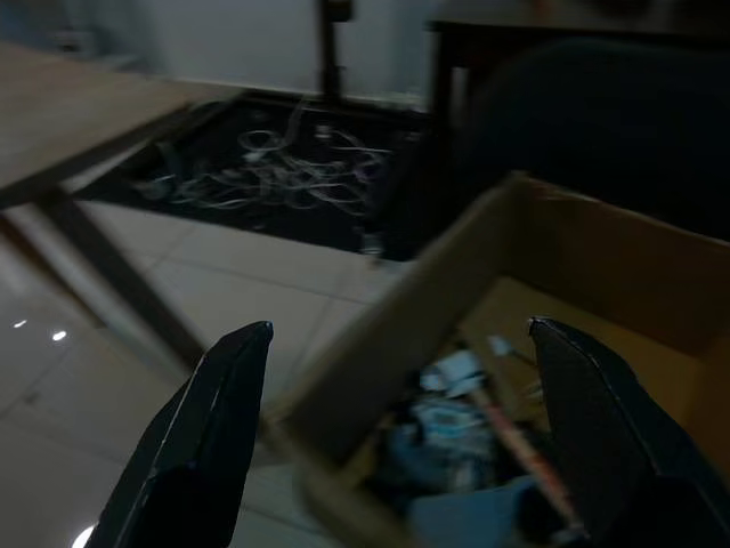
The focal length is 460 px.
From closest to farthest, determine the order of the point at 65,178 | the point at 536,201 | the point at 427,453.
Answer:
the point at 65,178
the point at 427,453
the point at 536,201

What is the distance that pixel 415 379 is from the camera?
0.582 m

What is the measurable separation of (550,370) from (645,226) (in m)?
0.556

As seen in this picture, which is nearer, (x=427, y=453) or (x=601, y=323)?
(x=427, y=453)

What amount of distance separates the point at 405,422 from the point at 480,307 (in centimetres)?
22.7

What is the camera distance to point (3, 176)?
0.365m

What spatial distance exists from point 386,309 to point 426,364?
19.0 cm

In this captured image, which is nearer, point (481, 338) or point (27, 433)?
point (481, 338)

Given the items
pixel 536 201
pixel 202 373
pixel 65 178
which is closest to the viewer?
pixel 202 373

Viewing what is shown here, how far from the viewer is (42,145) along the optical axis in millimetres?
403

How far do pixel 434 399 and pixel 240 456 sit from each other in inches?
19.81

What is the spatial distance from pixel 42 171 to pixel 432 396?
0.454 m

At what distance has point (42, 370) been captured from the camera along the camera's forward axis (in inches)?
44.44

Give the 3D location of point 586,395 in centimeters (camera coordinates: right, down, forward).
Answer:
(3.9, 2.2, 8.2)

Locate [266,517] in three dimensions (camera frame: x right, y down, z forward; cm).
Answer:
(-19.0, 46.7, 87.5)

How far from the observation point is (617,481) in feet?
0.232

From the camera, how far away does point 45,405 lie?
1.054m

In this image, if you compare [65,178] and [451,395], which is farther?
[451,395]

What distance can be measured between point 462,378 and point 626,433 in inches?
20.71

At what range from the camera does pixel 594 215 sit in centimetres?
58.9

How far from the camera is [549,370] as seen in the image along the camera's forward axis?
10.0cm

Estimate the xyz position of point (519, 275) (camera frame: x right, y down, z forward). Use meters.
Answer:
(0.237, 0.008, 0.718)

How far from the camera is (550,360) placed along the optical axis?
0.328 ft
